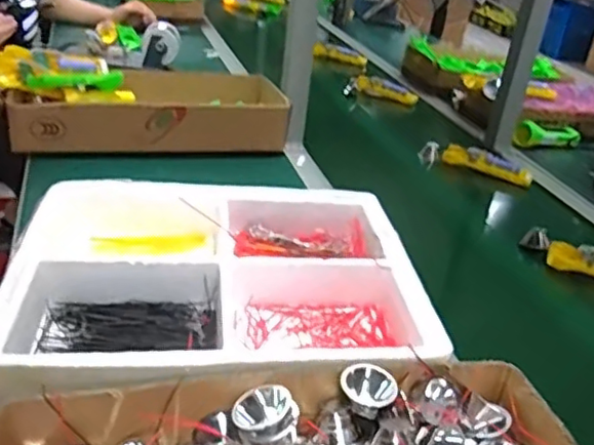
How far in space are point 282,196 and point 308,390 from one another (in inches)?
12.11

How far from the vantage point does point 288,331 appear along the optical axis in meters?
0.627

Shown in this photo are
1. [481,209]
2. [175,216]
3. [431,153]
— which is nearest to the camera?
[175,216]

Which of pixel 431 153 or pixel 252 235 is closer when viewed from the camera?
pixel 252 235

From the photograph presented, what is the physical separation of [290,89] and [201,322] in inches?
21.65

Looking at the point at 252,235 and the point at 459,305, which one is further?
the point at 459,305

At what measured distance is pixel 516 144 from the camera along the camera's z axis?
1228mm

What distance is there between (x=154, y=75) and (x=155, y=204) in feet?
1.620

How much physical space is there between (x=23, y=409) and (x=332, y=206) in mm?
427

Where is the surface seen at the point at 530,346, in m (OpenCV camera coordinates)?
(0.584, 0.309, 1.538)

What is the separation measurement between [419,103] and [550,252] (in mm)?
675

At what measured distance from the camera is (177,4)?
1747 mm

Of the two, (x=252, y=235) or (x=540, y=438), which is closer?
(x=540, y=438)

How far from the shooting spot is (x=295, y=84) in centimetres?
105.5

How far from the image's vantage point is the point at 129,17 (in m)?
1.626

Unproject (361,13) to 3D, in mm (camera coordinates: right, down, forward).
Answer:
(230, -742, 2222)

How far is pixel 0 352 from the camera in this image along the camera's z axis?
19.30 inches

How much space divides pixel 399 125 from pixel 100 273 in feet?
3.291

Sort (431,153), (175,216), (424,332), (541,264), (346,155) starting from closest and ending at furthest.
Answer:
(424,332) → (175,216) → (541,264) → (431,153) → (346,155)

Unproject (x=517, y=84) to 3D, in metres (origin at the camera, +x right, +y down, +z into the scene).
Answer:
(0.407, -0.255, 1.137)

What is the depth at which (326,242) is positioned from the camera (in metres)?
0.758

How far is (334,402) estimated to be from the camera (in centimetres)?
50.3

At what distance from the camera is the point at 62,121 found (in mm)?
921
